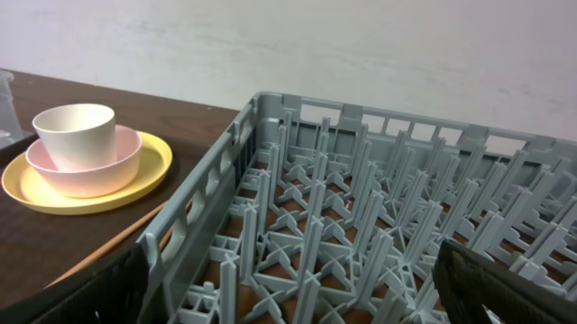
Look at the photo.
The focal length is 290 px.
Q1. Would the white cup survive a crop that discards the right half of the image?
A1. Yes.

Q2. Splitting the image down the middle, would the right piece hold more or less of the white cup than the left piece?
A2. Less.

